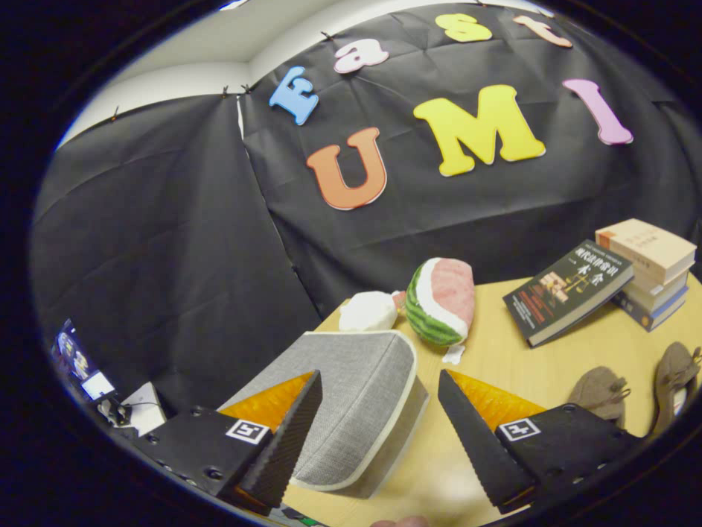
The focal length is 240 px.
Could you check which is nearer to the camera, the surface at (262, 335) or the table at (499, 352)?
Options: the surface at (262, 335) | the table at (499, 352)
the table at (499, 352)
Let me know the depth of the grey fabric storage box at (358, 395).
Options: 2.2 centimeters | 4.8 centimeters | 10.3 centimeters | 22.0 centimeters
22.0 centimeters
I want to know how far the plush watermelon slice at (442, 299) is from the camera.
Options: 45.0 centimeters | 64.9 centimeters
45.0 centimeters
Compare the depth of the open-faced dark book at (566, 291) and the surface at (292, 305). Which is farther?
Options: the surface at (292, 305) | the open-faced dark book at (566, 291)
the surface at (292, 305)
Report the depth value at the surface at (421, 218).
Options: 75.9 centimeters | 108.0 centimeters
75.9 centimeters
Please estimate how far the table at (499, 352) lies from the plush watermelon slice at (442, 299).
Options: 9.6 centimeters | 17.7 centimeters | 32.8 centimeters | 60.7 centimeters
17.7 centimeters
